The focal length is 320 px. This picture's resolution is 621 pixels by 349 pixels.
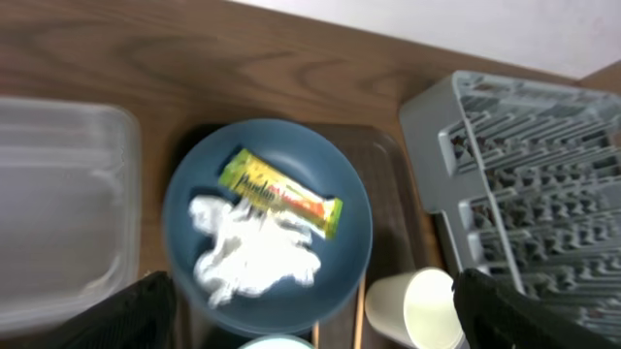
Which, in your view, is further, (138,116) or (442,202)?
(442,202)

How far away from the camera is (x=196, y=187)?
0.29 m

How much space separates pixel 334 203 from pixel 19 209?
0.28 metres

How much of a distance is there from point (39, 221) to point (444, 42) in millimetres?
619

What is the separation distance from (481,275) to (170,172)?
29.8 centimetres

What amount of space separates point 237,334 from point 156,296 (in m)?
0.23

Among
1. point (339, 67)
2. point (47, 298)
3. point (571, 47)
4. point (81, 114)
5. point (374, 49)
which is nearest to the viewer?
point (47, 298)

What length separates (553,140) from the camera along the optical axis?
595 millimetres

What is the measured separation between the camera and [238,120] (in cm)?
36.1

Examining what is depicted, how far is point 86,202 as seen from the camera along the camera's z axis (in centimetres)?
27.5

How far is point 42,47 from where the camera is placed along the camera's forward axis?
29.8 cm

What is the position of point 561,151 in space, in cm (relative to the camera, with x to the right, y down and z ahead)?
(46.4, -4.4, 58.3)

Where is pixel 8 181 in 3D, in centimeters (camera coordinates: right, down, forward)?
(-25.0, 0.5, 25.6)

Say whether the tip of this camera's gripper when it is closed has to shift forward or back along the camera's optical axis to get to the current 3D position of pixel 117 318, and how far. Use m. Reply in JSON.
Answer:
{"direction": "back", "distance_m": 0.023}

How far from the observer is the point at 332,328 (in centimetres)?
33.4

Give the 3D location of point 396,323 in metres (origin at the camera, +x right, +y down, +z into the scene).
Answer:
(0.078, 0.138, 0.293)

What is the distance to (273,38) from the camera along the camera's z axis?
16.48 inches

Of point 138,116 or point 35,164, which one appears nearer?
point 35,164

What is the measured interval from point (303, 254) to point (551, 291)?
423 millimetres

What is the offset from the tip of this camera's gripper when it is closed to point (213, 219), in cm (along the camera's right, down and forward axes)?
(-9.0, 0.7, 19.3)

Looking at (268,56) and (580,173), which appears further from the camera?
(580,173)

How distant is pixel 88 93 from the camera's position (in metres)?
0.30

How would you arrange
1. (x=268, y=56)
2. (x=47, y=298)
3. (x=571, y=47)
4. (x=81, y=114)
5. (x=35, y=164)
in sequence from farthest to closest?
(x=571, y=47) > (x=268, y=56) > (x=81, y=114) > (x=35, y=164) > (x=47, y=298)

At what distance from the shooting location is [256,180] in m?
0.32

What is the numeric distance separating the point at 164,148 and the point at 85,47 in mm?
129

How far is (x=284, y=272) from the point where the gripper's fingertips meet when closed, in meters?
0.22

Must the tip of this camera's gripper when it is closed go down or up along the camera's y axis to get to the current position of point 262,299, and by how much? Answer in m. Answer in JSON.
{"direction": "down", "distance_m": 0.087}
